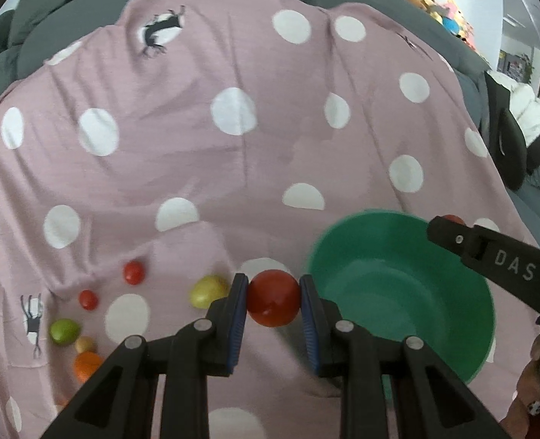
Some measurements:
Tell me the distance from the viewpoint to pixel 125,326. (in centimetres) About 22.6 cm
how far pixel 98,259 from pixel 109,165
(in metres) About 0.134 m
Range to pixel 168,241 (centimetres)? About 29.3 cm
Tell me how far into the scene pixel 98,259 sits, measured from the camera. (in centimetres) About 25.7 cm
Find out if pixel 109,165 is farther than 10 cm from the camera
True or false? True
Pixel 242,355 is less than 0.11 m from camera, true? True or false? False
